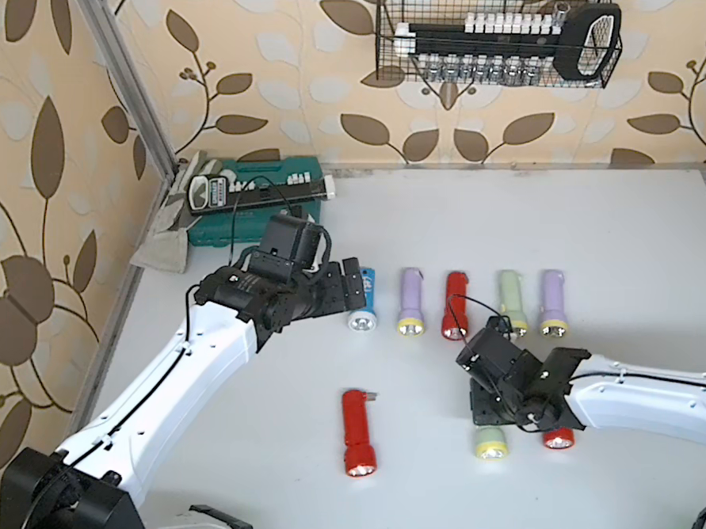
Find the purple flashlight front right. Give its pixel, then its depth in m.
(553, 323), 0.961 m
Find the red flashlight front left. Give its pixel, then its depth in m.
(360, 458), 0.824 m
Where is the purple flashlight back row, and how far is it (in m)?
(411, 323), 0.968 m
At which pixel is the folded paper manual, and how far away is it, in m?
(166, 249), 1.093 m
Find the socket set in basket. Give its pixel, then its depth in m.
(581, 41), 0.848 m
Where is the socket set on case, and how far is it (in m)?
(203, 194), 1.096 m
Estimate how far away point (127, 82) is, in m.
1.073
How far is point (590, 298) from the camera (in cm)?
101.7
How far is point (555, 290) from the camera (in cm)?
101.1
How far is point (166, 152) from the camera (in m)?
1.224
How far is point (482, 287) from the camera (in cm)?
103.0
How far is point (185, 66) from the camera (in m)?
1.080
